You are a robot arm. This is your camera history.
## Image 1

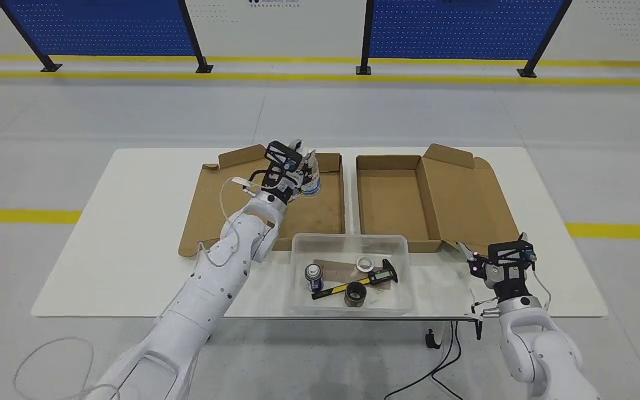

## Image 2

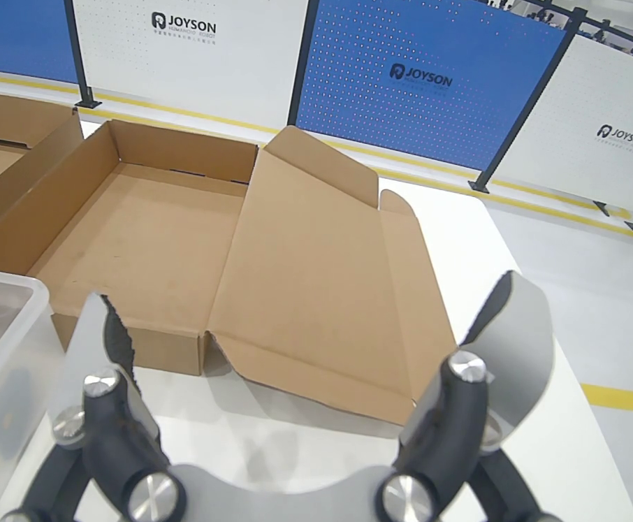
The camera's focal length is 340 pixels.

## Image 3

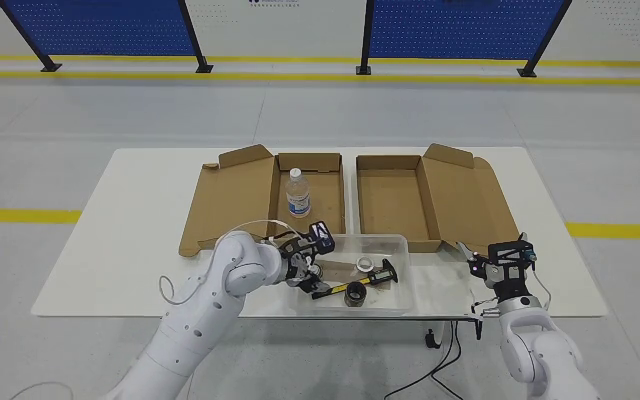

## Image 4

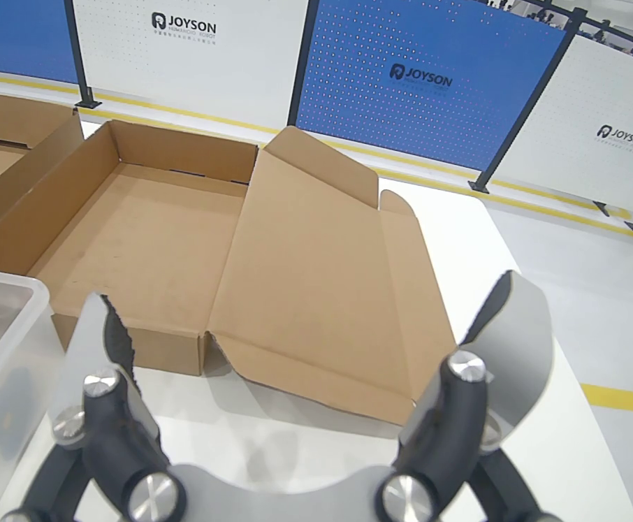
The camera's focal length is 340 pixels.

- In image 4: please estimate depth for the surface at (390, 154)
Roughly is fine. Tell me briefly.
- Roughly 8 feet.
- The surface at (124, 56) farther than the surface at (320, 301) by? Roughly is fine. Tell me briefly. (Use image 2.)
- 6 feet.
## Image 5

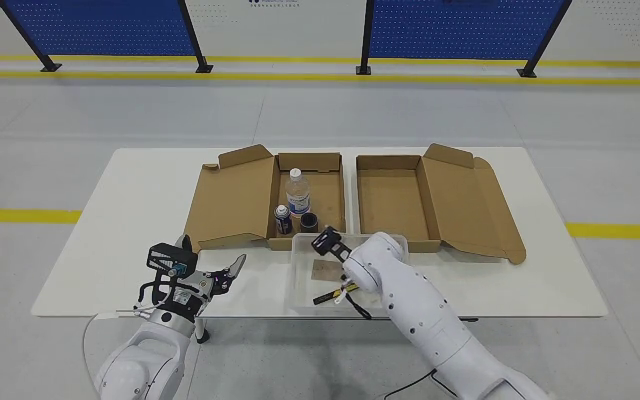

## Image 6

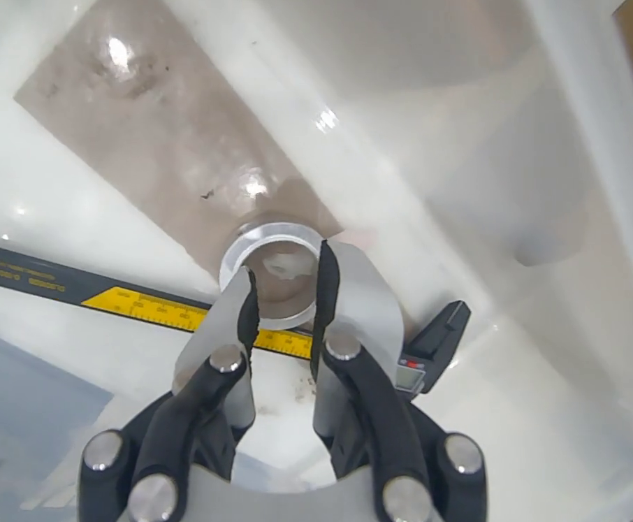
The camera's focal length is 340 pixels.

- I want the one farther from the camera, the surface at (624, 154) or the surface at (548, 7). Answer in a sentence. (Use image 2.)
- The surface at (624, 154) is farther.
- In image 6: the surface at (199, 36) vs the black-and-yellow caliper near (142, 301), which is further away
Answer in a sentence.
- The black-and-yellow caliper near (142, 301) is the more distant one.
